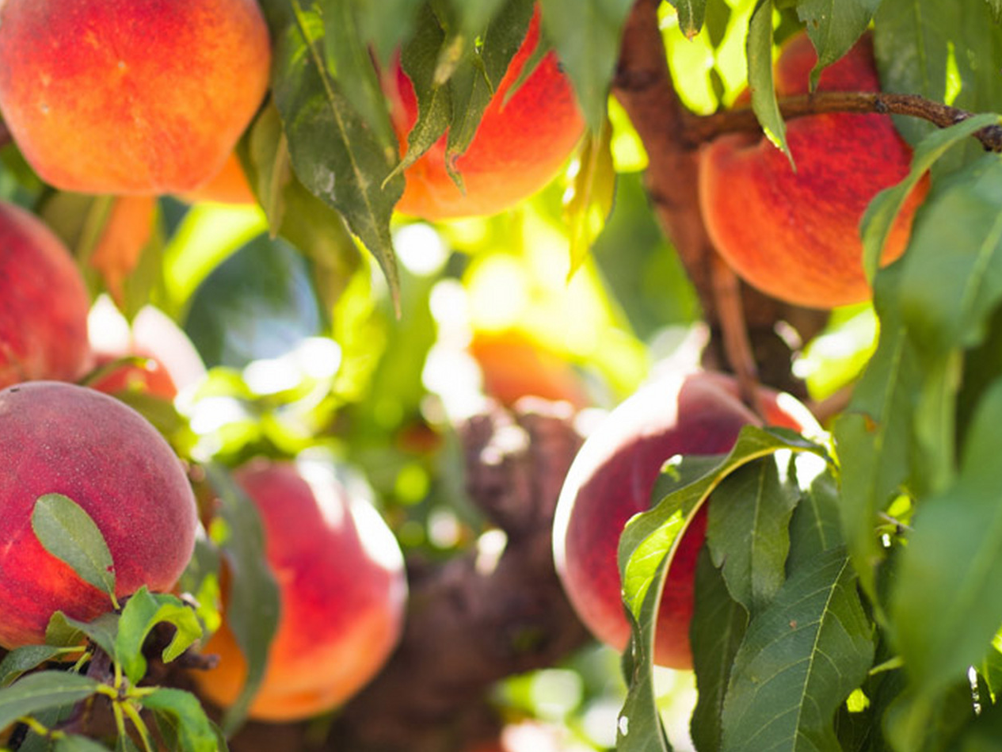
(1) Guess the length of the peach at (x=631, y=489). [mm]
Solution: 78 millimetres
